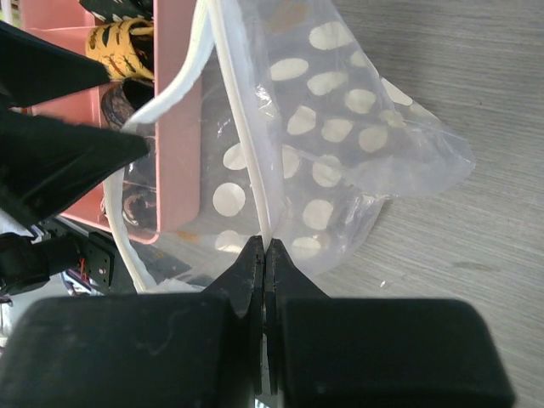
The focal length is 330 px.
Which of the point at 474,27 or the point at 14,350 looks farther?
the point at 474,27

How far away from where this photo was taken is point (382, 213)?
0.34 meters

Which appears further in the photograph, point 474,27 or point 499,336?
point 499,336

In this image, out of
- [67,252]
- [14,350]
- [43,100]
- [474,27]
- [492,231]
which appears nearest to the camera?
[14,350]

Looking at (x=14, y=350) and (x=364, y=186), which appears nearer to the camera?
(x=14, y=350)

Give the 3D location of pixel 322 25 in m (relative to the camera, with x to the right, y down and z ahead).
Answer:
(0.048, -0.175, 0.323)

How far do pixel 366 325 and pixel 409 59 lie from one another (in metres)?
0.32

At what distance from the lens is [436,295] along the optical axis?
1.074 ft

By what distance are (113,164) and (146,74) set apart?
6.80 inches

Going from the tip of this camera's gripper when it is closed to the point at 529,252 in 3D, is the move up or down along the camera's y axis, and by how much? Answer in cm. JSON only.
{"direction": "down", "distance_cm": 2.4}

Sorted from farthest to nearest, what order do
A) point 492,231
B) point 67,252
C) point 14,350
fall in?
point 67,252, point 492,231, point 14,350

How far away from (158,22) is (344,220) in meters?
0.27

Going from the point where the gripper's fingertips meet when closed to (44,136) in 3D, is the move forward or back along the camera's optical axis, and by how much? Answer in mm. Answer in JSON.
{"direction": "forward", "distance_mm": 19}

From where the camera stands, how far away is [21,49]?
219 mm

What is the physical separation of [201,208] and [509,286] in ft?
1.14

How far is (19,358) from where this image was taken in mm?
31

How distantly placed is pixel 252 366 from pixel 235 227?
361mm

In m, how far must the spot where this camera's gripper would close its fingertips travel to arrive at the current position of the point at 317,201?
0.20

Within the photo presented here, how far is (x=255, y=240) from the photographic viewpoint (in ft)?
0.44

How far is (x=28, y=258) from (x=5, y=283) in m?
0.05

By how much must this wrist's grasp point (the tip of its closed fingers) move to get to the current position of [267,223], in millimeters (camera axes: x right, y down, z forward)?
(0, -10, -14)

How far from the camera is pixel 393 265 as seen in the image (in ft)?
1.12

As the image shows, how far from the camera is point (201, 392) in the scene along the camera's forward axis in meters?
0.03

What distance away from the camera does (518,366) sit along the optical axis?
12.04 inches

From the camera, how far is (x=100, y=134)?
0.19 meters

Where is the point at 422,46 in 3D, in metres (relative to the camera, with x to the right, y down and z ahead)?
(0.131, -0.139, 0.291)

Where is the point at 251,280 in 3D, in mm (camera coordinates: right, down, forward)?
(-6, 21, 92)
